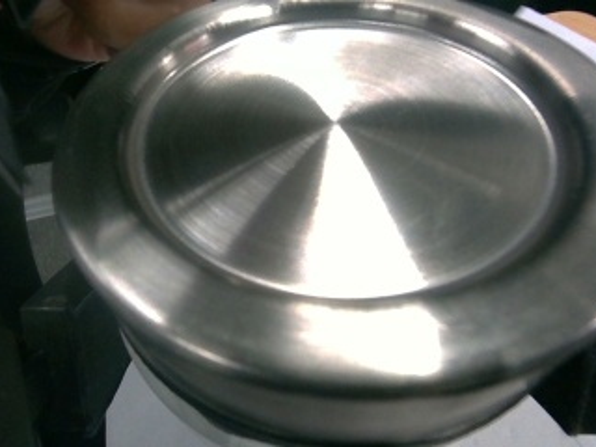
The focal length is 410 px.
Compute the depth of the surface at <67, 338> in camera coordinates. I'd estimate 0.067 m.
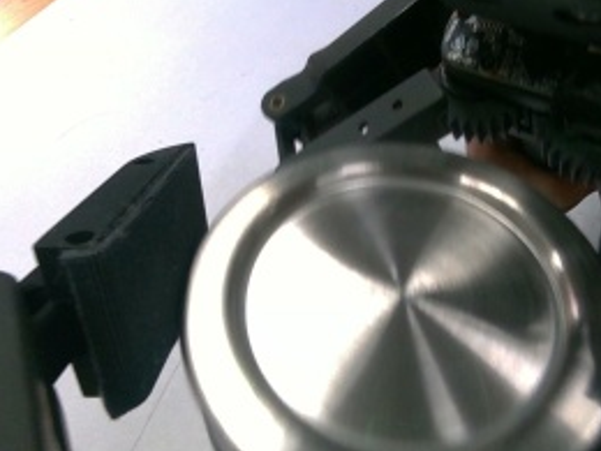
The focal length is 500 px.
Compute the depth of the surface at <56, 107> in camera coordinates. I'd estimate 0.398 m.
